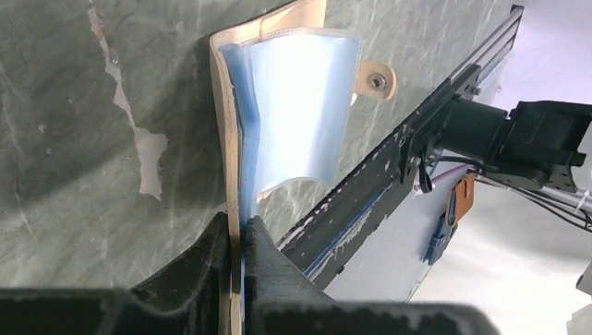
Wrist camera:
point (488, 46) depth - 0.574 metres.
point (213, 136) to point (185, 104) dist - 0.027 metres.
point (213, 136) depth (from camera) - 0.198 metres.
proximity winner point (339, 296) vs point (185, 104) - Point (185, 104).
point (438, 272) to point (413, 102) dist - 0.755 metres.
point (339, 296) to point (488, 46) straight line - 0.398 metres.
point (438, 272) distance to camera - 1.047 metres.
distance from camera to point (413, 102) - 0.415 metres.
